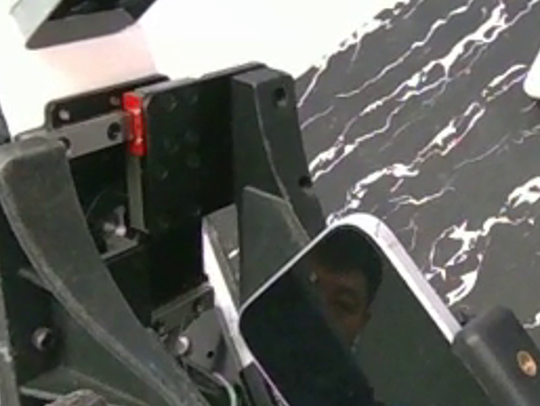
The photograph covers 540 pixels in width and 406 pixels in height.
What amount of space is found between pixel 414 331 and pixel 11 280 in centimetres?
11.4

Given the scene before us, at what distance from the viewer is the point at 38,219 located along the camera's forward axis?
0.849 ft

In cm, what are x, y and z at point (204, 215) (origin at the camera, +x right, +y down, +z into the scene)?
(-2.2, 0.5, 33.3)

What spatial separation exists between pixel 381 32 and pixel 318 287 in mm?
502

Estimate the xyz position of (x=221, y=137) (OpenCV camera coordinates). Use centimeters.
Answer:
(-1.6, -2.2, 33.0)

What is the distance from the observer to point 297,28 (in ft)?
2.658

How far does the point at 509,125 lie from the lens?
60.3 cm

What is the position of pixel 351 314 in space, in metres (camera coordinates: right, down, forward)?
(0.024, 0.032, 0.261)

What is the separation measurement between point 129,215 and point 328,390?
0.092m

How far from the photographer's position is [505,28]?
25.79 inches

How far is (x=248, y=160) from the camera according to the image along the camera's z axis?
1.084ft

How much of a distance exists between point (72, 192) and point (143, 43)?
0.068 meters

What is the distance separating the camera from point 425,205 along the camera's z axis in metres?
0.608

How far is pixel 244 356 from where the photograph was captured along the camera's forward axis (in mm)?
634

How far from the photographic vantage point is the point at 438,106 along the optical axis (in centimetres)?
65.3

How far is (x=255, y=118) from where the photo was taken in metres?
0.324
